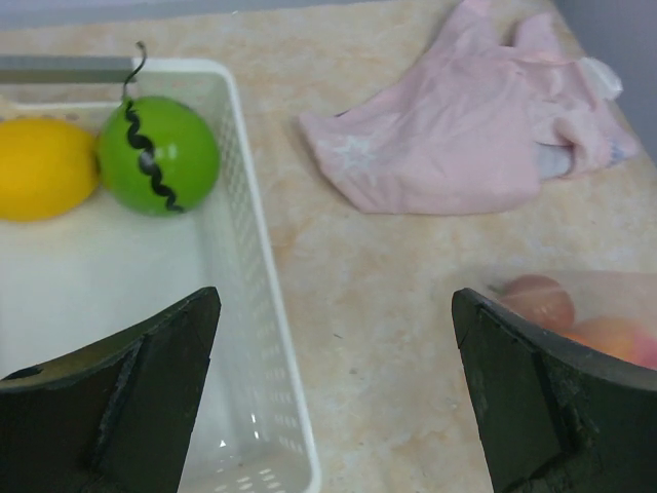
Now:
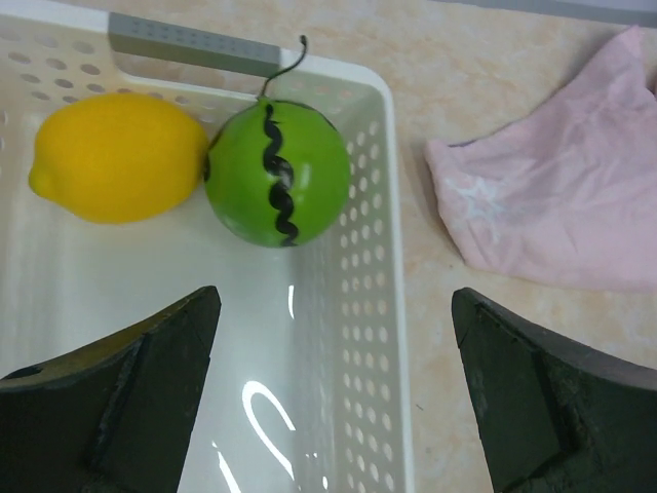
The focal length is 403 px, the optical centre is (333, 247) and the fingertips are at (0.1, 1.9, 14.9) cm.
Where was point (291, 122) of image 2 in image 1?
[145, 108]
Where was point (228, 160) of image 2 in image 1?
[106, 149]
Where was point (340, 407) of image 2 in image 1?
[265, 352]
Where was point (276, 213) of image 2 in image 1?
[151, 180]
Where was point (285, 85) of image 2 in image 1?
[150, 87]
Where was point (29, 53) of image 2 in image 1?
out of view
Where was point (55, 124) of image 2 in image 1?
out of view
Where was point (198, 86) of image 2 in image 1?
[83, 103]
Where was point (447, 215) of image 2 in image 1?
[327, 171]
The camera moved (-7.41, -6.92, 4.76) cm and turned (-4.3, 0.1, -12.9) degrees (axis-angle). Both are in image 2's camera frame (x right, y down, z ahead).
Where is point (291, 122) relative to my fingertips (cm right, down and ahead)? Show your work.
In image 1: (145, 108)
Lens distortion: small
Without the rotation = (145, 108) rotated by (4.3, -0.1, 12.9) degrees = (178, 33)
Shift in x = 178 - 291 = -113 px
Pixels from centre = 178 - 333 = -155 px
Depth = (focal length × move right - pixels from centre × move ahead) / shift = (403 × (-7.41) - (-155) × 4.76) / (-113) = (-2986.23 - (-737.8)) / (-113) = -2248.43 / (-113) = 19.9 cm
Right of the camera = (x - centre x) × depth / focal length = (291 - 333) × 19.9 / 403 = -2.1 cm
Down from the camera = (y - centre y) × depth / focal length = (122 - 247) × 19.9 / 403 = -6.2 cm
Offset = (right, down, depth) - fingertips = (-2.1, -6.2, 19.9) - (0.1, 1.9, 14.9) = (-2.2, -8.1, 5.0) cm
Between the fingers? no
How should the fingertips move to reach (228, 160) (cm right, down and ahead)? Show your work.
In image 1: (106, 149)
Lens distortion: small
Without the rotation = (106, 149) rotated by (4.3, -0.1, 12.9) degrees = (131, 66)
Shift in x = 131 - 228 = -97 px
Pixels from centre = 131 - 333 = -202 px
Depth = (focal length × move right - pixels from centre × move ahead) / shift = (403 × (-7.41) - (-202) × 4.76) / (-97) = (-2986.23 - (-961.52)) / (-97) = -2024.71 / (-97) = 20.9 cm
Right of the camera = (x - centre x) × depth / focal length = (228 - 333) × 20.9 / 403 = -5.4 cm
Down from the camera = (y - centre y) × depth / focal length = (160 - 247) × 20.9 / 403 = -4.5 cm
Offset = (right, down, depth) - fingertips = (-5.4, -4.5, 20.9) - (0.1, 1.9, 14.9) = (-5.5, -6.4, 6.0) cm
Between the fingers? no
